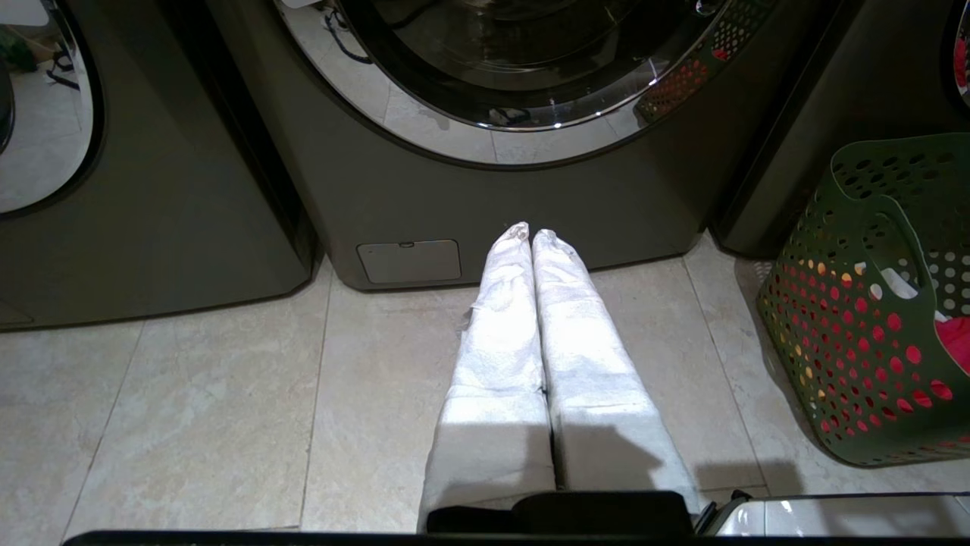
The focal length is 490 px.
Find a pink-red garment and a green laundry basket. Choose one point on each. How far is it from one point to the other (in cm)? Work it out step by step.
Pink-red garment: pixel (955, 328), depth: about 66.6 cm
Green laundry basket: pixel (880, 381), depth: about 56.7 cm
Difference across the image: about 18.9 cm
Depth difference = 66.6 - 56.7 = 9.9 cm
Straight-line distance = sqrt(difference across the image^2 + depth difference^2) = sqrt(18.9^2 + 9.9^2) = 21.3 cm
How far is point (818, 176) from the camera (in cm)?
75.0
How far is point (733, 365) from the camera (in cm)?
79.9
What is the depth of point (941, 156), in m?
0.68
